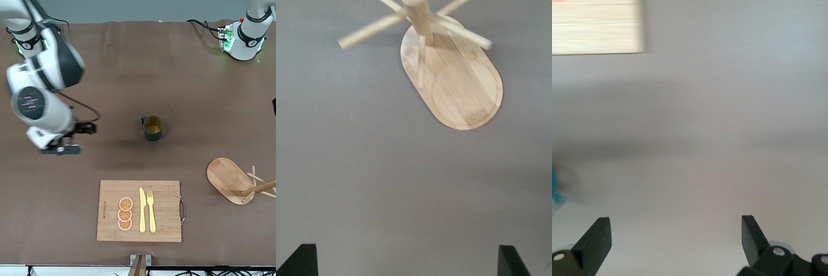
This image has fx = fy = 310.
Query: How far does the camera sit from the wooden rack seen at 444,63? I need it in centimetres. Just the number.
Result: 55.2
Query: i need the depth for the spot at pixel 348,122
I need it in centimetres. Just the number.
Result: 59.4
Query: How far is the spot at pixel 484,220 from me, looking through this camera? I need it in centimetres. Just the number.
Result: 60.3
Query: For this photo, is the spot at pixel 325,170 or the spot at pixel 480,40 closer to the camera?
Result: spot at pixel 480,40
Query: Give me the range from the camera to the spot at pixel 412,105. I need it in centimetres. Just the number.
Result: 57.8
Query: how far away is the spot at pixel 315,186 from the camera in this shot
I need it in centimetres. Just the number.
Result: 62.0
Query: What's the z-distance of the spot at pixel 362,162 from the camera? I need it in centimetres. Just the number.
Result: 60.4
